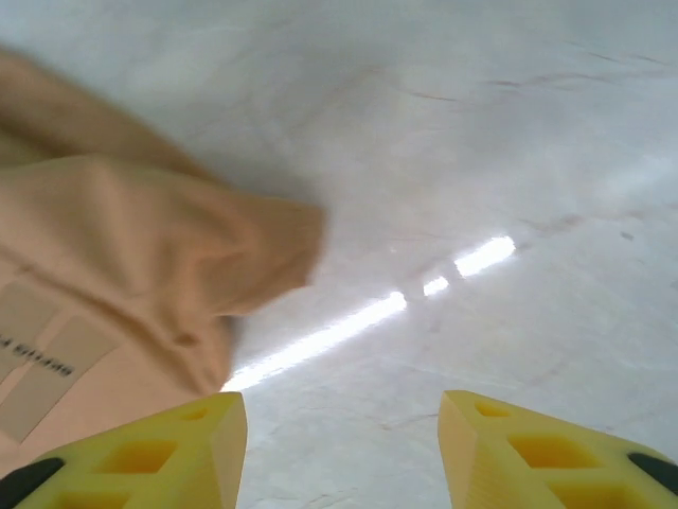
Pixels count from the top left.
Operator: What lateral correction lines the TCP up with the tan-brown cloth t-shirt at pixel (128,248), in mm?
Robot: 60 mm left, more or less.
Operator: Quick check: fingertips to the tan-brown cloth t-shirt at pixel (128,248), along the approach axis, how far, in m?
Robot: 0.038 m.
